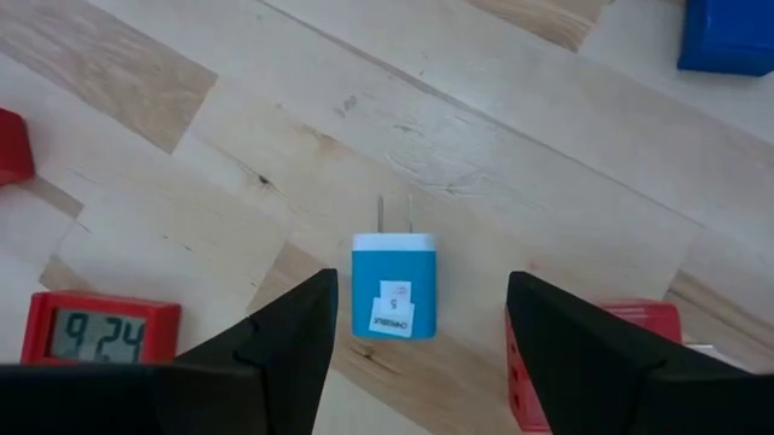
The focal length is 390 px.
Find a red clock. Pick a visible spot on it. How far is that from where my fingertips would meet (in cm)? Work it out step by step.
Where the fingertips would meet: pixel (425, 285), depth ≈ 10.9 cm
Red clock: pixel (103, 329), depth ≈ 17.5 cm
Ahead = object depth - fingertip depth = 17.5 - 10.9 = 6.6 cm
Right of the fingertips ≈ -13.8 cm
Down from the fingertips ≈ 3.1 cm
Distance = sqrt(ahead^2 + right^2 + down^2) = sqrt(6.6^2 + (-13.8)^2 + 3.1^2) = 15.6 cm
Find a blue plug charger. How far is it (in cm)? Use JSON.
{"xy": [393, 284], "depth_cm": 14.2}
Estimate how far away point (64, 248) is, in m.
0.195
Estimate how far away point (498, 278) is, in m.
0.171
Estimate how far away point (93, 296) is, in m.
0.179
